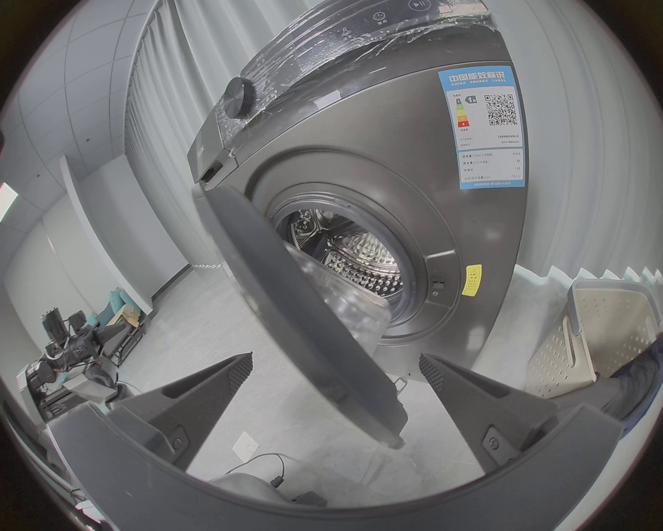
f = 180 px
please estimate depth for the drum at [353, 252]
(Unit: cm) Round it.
65 cm
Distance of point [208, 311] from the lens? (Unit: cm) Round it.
141 cm
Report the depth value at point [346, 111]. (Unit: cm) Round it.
15 cm
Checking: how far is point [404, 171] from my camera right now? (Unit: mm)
165 mm
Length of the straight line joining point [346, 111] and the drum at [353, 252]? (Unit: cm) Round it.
52 cm
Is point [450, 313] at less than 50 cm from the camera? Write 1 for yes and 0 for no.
1
